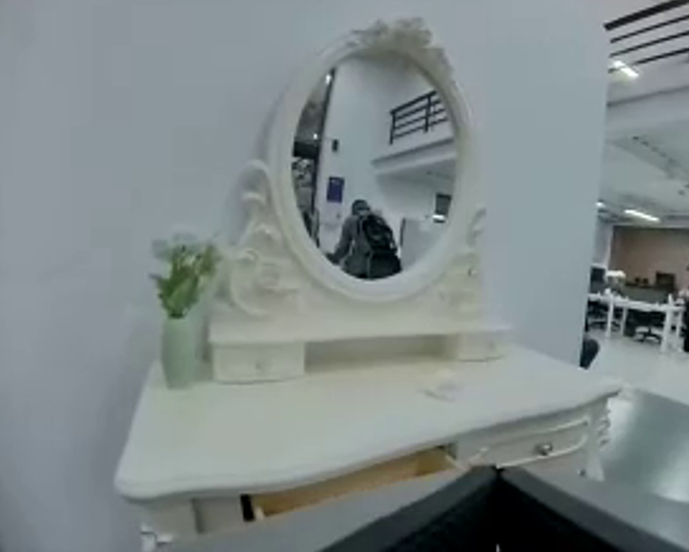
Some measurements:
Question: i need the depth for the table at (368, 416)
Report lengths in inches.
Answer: 25.7

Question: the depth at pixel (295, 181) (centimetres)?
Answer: 92.0

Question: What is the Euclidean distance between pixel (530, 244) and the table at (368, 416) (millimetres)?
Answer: 841

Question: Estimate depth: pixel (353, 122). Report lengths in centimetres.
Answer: 97.3

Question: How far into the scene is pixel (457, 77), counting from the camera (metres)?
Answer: 0.998

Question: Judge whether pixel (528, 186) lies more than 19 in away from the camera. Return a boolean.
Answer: True

